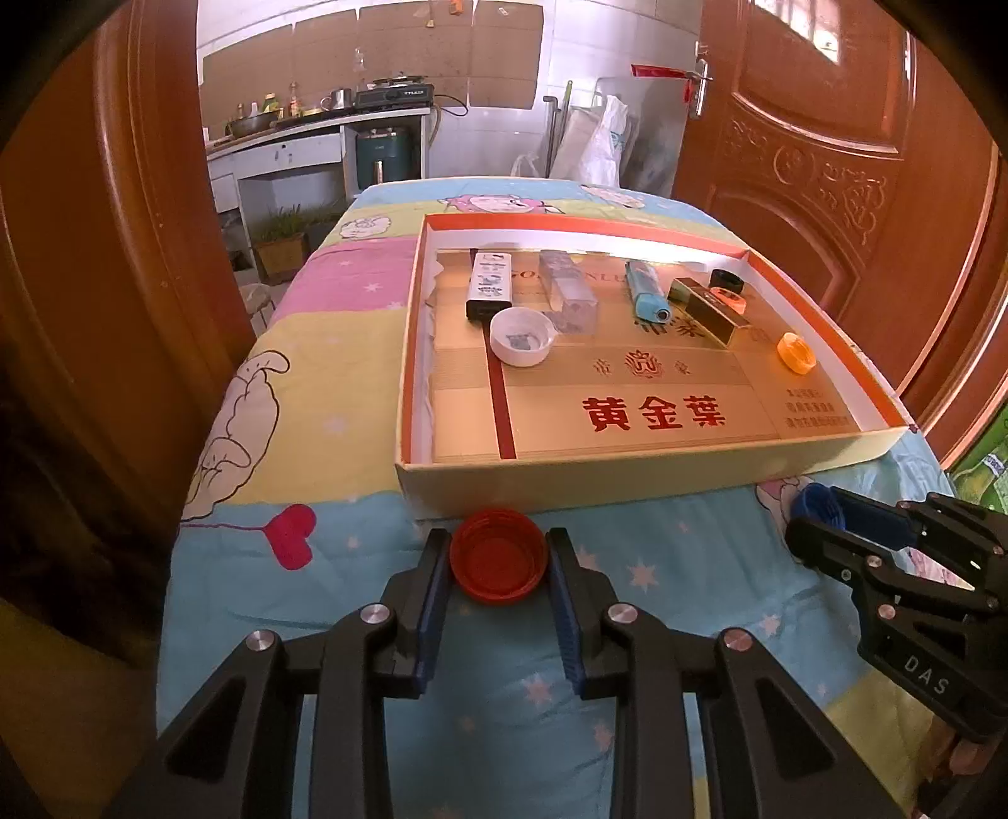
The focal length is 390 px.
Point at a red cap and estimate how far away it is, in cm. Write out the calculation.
Position in the image: (497, 555)
Edges: (498, 508), (498, 605)
Size in pixels = 605 - 508 = 97 px
Physical size ~ 3.0 cm
Depth = focal length * physical size / size in pixels = 390 * 3.0 / 97 = 12.1 cm
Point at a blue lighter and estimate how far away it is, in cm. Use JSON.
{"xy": [643, 292], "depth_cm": 21.6}
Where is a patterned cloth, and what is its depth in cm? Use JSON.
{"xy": [662, 567], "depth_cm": 12.5}
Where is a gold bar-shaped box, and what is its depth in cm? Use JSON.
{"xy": [712, 311], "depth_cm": 20.4}
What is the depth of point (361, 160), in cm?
122.6
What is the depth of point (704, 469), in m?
0.128
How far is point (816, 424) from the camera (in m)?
0.177
